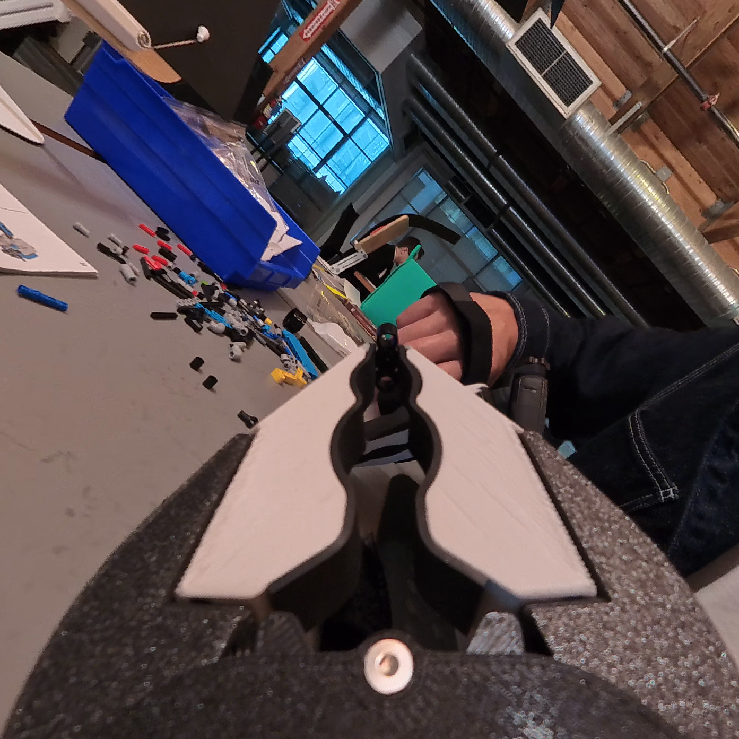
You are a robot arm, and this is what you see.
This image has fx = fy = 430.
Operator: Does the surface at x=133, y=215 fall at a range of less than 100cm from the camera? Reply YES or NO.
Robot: YES
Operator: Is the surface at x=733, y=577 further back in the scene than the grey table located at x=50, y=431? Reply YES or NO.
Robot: YES
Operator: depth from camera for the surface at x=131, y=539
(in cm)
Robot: Roughly 7cm from the viewpoint.
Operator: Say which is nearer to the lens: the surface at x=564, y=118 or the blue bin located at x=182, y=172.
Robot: The closer one is the blue bin located at x=182, y=172.
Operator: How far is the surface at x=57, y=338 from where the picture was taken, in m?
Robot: The surface at x=57, y=338 sits about 0.24m away.
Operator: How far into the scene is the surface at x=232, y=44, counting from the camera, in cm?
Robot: It's about 49cm away.
